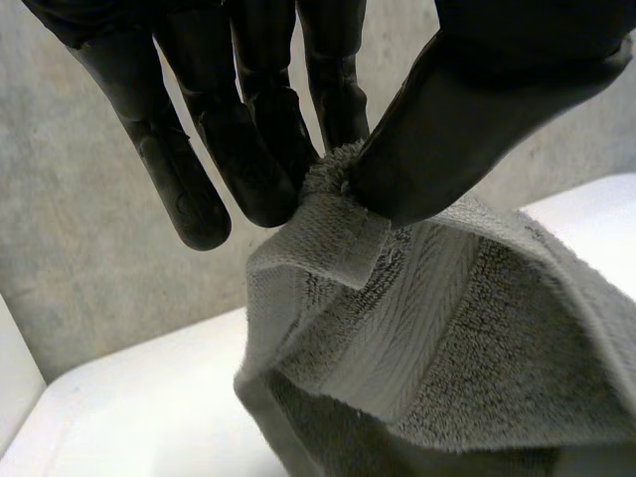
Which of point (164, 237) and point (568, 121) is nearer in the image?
point (164, 237)

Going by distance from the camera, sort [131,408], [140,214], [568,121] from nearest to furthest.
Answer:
[131,408] < [140,214] < [568,121]

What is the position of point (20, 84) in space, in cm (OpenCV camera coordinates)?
(-40.3, -21.2, 52.2)

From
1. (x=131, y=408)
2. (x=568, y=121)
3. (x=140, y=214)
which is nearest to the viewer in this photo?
(x=131, y=408)

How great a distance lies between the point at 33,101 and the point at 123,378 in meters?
0.40

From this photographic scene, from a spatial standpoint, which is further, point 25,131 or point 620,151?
point 620,151

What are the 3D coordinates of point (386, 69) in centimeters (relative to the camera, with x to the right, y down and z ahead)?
(11.8, -30.4, 68.3)

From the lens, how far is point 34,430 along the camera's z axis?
47.1 centimetres

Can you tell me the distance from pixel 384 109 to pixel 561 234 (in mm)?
370

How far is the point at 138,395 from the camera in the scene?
0.49 meters

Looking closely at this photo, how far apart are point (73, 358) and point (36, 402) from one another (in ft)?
0.26

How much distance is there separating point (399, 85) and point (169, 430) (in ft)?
2.09

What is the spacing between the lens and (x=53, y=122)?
1.777 feet

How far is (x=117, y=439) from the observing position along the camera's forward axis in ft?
1.38

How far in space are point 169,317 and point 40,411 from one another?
20.4 centimetres

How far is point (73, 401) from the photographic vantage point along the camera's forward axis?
50.9 cm

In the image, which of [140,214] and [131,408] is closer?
[131,408]

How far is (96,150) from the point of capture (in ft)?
1.85

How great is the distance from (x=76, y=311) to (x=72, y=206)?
6.36 inches

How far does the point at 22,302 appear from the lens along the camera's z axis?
0.57m

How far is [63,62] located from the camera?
1.747 feet

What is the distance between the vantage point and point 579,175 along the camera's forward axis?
87.9 centimetres

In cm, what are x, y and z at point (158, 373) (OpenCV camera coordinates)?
(-21.8, 17.9, 52.8)
